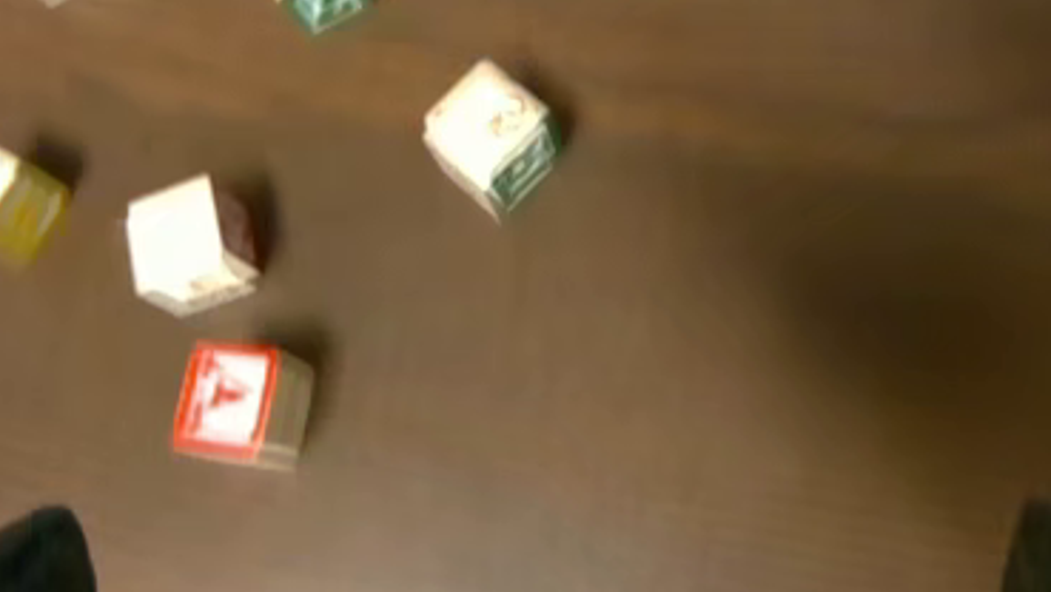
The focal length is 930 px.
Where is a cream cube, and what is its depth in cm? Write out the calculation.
Pixel: (186, 220)
Edge pixels: (133, 262), (251, 228)
Span in pixels = sqrt((251 - 133)**2 + (262 - 228)**2) = 123 px
True span ~ 4.0 cm
Depth = focal length * true span / span in pixels = 930 * 4.0 / 123 = 30.2 cm
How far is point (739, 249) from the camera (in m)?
0.302
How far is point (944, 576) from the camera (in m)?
0.260
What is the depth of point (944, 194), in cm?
29.6
